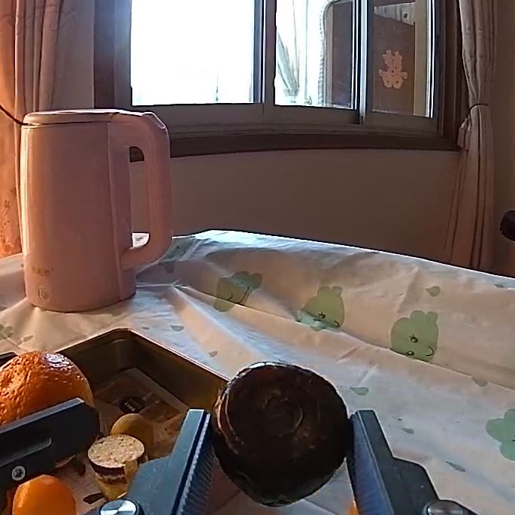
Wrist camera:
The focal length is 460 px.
[request] What distance is the dark brown round ridged fruit at (279, 444) from the camera at? [centimetres]
[reply] 10.9
[request] Measure the width of the dark brown round ridged fruit at (279, 444) from the image. [centimetres]
[reply] 3.6
